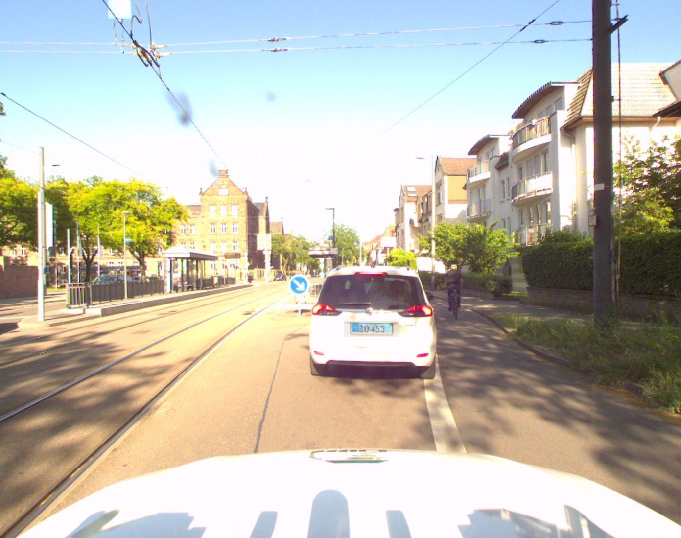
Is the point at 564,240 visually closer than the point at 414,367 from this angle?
No

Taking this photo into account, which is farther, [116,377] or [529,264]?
[529,264]

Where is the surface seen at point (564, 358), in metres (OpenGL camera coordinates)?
(3.77, -1.48, -7.97)

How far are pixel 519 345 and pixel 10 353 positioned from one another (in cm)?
1053

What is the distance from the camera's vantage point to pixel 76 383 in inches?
273

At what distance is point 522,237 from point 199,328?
2065 centimetres

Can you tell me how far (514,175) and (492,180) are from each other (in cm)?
426

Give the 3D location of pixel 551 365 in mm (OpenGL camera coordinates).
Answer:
(3458, -1565, -7769)

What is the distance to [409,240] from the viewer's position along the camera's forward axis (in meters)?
66.9

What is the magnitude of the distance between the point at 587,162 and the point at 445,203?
85.9 ft

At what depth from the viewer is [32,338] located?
1220 cm

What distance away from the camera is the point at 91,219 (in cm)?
5345

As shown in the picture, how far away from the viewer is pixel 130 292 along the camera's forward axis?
25893 mm

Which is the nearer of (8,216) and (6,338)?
(6,338)

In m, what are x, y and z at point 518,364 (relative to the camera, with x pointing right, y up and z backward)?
(2.96, -1.57, -7.87)

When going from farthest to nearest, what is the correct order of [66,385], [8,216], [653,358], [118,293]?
[8,216] > [118,293] > [66,385] > [653,358]

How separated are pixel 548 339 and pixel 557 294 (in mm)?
7760

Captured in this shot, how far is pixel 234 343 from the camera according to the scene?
1031 cm

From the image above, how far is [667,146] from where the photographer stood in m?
23.5

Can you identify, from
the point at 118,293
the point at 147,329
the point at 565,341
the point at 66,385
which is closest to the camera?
the point at 66,385

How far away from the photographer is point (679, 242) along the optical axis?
35.6ft

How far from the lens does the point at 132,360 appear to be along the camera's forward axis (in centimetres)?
873

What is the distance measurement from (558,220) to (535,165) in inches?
173
